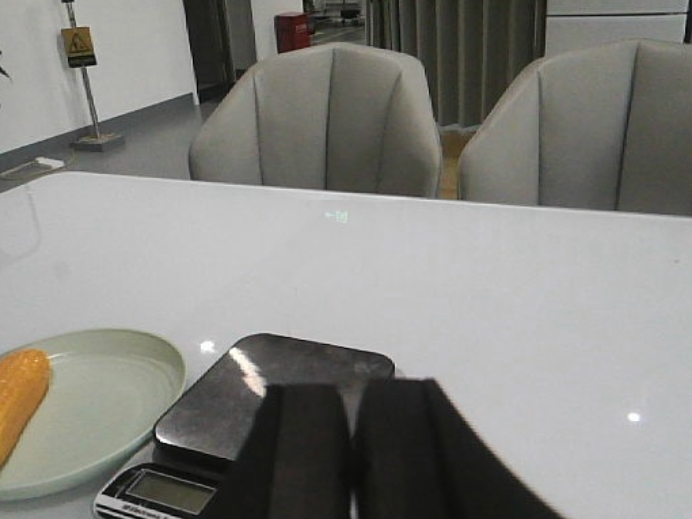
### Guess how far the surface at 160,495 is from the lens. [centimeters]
Approximately 41.8 cm

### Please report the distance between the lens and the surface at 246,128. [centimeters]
Approximately 131.6 cm

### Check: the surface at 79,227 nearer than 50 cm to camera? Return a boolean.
False

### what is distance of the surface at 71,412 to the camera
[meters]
Approximately 0.528 m

